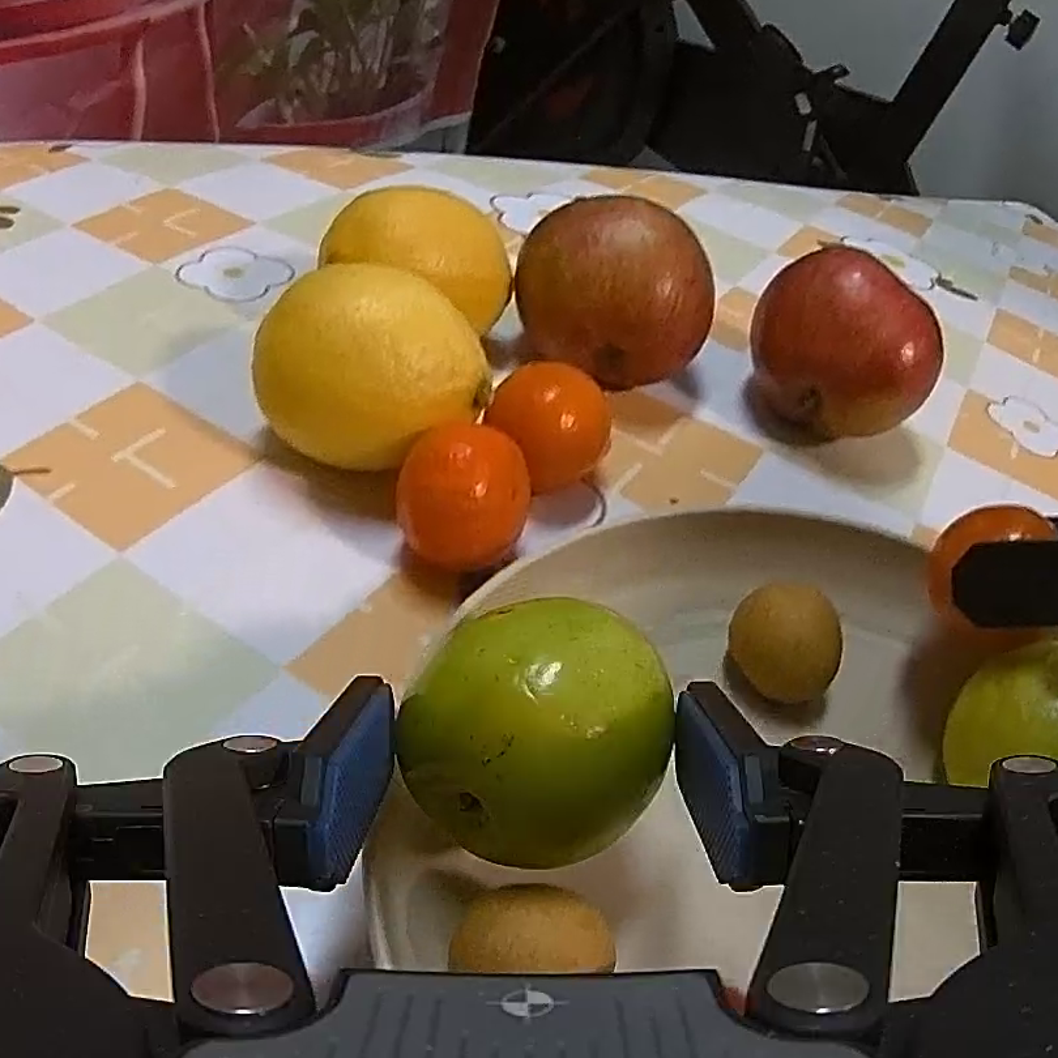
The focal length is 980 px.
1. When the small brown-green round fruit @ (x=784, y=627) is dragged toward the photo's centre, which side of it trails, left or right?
right
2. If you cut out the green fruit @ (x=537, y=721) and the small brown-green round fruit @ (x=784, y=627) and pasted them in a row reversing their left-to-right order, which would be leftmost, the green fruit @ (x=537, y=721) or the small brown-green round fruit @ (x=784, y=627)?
the small brown-green round fruit
